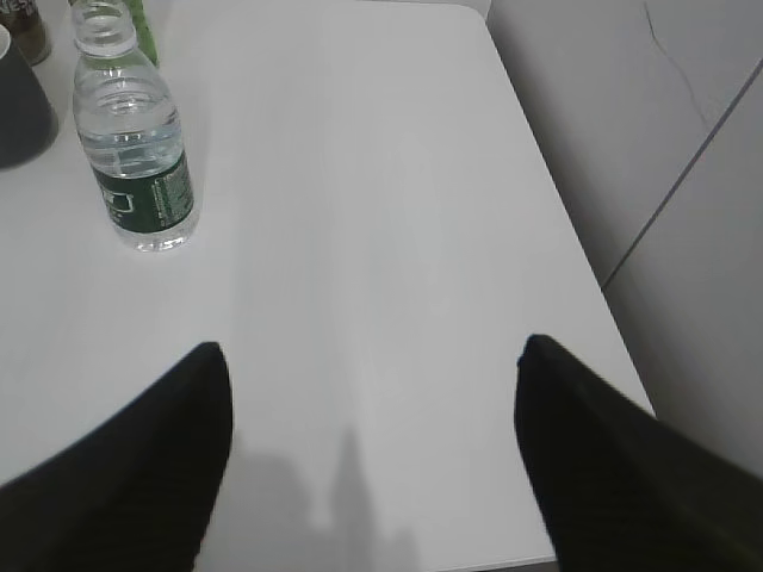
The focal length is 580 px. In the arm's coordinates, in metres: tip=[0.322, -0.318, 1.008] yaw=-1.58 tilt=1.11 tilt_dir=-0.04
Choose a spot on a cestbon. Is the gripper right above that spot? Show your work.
Cestbon: at (130, 155)
Spot straight below the gripper: below the image
Gap right in the image: about -0.133 m
Gap up in the image: about 0.214 m
Image right, in the arm's axes = (cos(yaw), sin(yaw)) = (cos(-1.58), sin(-1.58)) = (-0.009, -1.000)
Image up, in the arm's axes = (-sin(yaw), cos(yaw)) = (1.000, -0.009)
Move = gap right * image right + gap up * image up = -0.133 * (-0.009, -1.000) + 0.214 * (1.000, -0.009) = (0.215, 0.131) m
Target = tip + move = (0.322, -0.318) + (0.215, 0.131) = (0.537, -0.187) m
Distance to move = sqrt(0.215^2 + 0.131^2) = 0.252 m
Lined up (within 0.02 m)? 0.252 >= 0.02, so no
